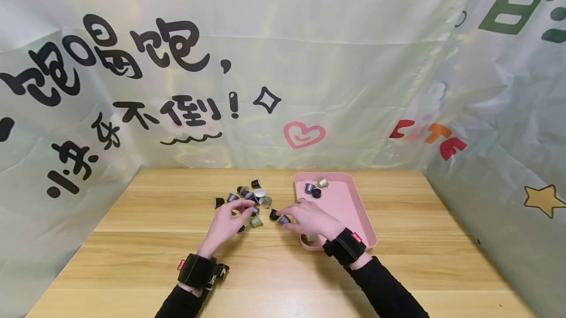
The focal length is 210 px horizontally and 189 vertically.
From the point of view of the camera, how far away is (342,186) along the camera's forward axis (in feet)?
2.25

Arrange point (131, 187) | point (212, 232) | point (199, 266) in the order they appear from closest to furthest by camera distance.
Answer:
point (199, 266), point (212, 232), point (131, 187)

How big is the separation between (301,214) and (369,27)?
43.6 cm

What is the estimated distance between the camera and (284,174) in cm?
73.7

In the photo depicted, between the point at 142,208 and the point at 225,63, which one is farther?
the point at 142,208

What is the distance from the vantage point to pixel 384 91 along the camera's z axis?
1.687ft

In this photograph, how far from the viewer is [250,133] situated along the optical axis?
2.031ft

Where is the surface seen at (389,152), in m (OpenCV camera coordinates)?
(0.369, -0.024, 0.691)

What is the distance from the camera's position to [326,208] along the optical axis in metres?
0.61

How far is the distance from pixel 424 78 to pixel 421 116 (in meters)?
0.14

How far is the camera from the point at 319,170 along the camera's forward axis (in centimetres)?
76.4

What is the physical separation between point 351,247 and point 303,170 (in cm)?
41.8

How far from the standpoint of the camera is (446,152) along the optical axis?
621 mm

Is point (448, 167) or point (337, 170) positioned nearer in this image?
point (448, 167)

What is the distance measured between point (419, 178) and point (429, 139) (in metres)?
0.16

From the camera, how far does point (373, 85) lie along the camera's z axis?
1.638ft

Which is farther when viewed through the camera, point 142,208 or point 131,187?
point 131,187

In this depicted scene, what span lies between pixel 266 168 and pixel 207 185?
212 mm

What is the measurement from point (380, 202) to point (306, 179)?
0.780ft

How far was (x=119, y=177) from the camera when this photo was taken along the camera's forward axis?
631mm

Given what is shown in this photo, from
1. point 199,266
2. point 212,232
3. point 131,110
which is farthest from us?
point 131,110

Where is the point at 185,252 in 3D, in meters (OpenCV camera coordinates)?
(-0.229, 0.251, 0.503)

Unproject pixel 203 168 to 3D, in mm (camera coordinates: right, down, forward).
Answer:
(-284, 40, 774)
